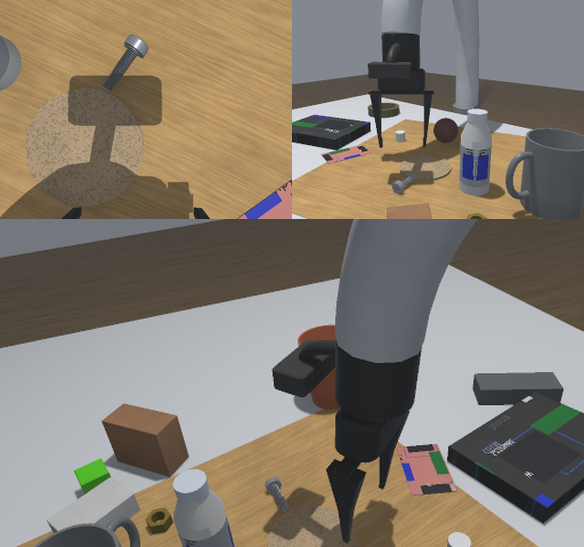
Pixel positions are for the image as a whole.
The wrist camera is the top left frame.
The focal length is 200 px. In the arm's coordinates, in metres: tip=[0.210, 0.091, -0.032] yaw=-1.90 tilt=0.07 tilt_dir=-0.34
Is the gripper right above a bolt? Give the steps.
Bolt: at (126, 59)
Going straight down, the gripper lands at: (139, 197)
Gap right in the image ~ -0.012 m
Gap up in the image ~ 0.111 m
Image right, in the arm's axes = (cos(yaw), sin(yaw)) = (cos(-1.90), sin(-1.90)) = (-0.323, -0.946)
Image up, in the arm's axes = (-sin(yaw), cos(yaw)) = (0.946, -0.323)
Move = gap right * image right + gap up * image up = -0.012 * (-0.323, -0.946) + 0.111 * (0.946, -0.323) = (0.109, -0.025) m
Target = tip + move = (0.210, 0.091) + (0.109, -0.025) = (0.319, 0.066) m
Distance to move = sqrt(0.109**2 + (-0.025)**2) = 0.112 m
Lined up (within 0.02 m)? 0.112 >= 0.02, so no
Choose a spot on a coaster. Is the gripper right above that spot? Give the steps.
Coaster: at (84, 147)
Going straight down, the gripper lands at: (139, 197)
Gap right in the image ~ -0.046 m
Gap up in the image ~ 0.042 m
Image right, in the arm's axes = (cos(yaw), sin(yaw)) = (cos(-1.90), sin(-1.90)) = (-0.323, -0.946)
Image up, in the arm's axes = (-sin(yaw), cos(yaw)) = (0.946, -0.323)
Move = gap right * image right + gap up * image up = -0.046 * (-0.323, -0.946) + 0.042 * (0.946, -0.323) = (0.055, 0.030) m
Target = tip + move = (0.210, 0.091) + (0.055, 0.030) = (0.265, 0.121) m
Distance to move = sqrt(0.055**2 + 0.030**2) = 0.063 m
Lined up (within 0.02 m)? 0.063 >= 0.02, so no
